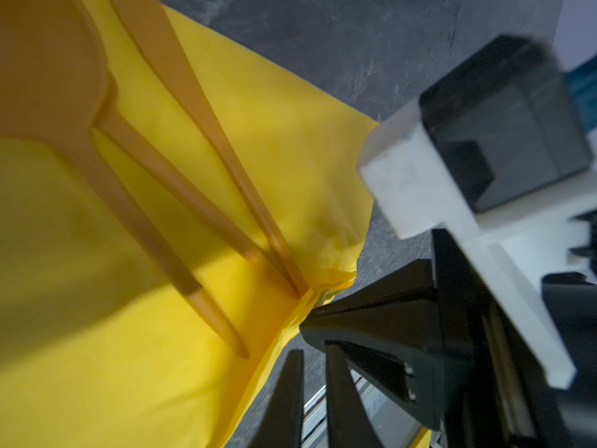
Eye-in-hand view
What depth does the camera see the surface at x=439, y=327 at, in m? Roughly 0.094 metres.
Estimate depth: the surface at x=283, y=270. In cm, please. Looks like 15.4 centimetres.
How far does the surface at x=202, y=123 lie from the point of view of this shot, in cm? Its depth is about 10.6 centimetres.
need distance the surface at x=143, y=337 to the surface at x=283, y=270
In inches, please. Best guess: 2.9 inches.
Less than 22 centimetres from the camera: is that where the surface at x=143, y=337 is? Yes.
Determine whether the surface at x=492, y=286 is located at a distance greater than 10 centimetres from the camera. No.
